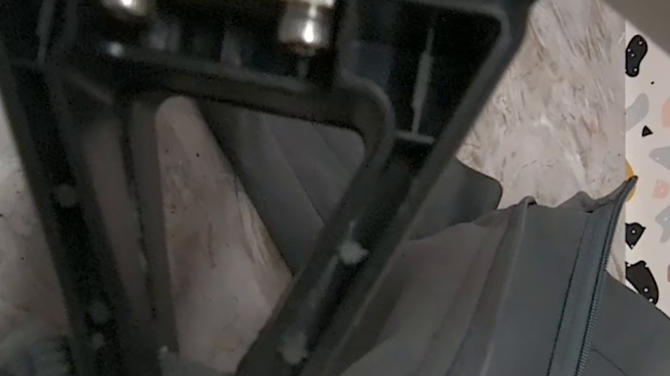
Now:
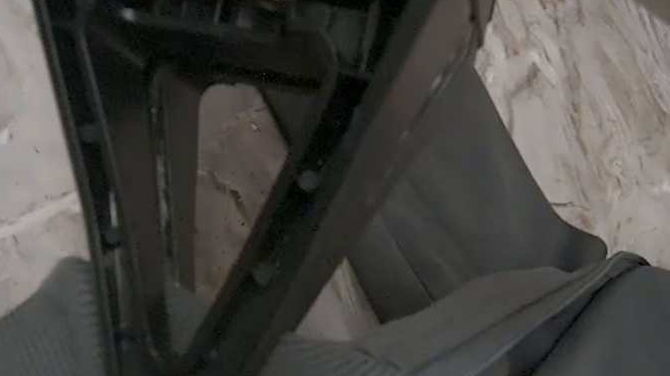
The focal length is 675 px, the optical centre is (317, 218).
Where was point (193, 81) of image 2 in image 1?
[154, 102]
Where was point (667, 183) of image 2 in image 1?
[544, 117]
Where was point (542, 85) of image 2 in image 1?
hidden
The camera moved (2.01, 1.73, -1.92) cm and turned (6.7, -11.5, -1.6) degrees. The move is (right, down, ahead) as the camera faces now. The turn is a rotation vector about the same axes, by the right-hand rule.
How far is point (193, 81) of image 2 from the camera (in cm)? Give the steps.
Same point in image 1: (154, 102)
Lens distortion: small, but non-square pixels can throw off triangulation
Depth by eye ≈ 12.6 cm
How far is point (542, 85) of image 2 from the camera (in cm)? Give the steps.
Same point in image 1: hidden, so can't triangulate
Depth by eye ≈ 45.7 cm
